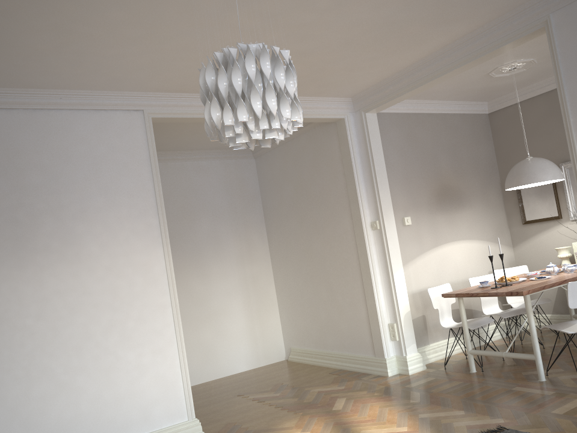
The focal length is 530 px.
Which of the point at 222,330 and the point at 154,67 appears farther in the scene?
the point at 222,330

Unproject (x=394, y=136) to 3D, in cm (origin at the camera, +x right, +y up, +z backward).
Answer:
(115, 86, -575)

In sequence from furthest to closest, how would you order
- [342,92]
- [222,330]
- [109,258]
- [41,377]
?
[222,330] → [342,92] → [109,258] → [41,377]

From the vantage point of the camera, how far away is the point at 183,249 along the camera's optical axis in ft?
21.0

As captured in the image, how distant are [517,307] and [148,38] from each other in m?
4.58

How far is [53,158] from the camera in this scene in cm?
393

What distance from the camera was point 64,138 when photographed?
399 cm

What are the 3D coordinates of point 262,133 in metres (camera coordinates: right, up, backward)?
(-0.09, 0.29, -1.84)

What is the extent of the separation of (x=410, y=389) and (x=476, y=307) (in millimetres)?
1817

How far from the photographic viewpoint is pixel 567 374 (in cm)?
433

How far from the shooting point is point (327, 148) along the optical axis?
5.75 metres

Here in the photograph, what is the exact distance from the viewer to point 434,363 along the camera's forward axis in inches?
214

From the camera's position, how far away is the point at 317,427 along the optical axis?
13.2ft

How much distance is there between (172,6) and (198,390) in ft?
14.1

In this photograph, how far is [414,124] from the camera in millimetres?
5930

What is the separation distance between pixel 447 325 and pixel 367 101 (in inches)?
92.9

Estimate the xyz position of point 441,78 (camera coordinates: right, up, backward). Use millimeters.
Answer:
(1314, 1182, -4585)

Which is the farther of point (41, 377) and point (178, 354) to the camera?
point (178, 354)

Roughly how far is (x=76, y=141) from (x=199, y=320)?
119 inches

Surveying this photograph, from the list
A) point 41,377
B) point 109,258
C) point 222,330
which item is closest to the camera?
point 41,377

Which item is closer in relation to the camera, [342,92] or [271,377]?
[342,92]

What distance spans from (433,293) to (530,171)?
57.9 inches

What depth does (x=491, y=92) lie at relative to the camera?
609 cm
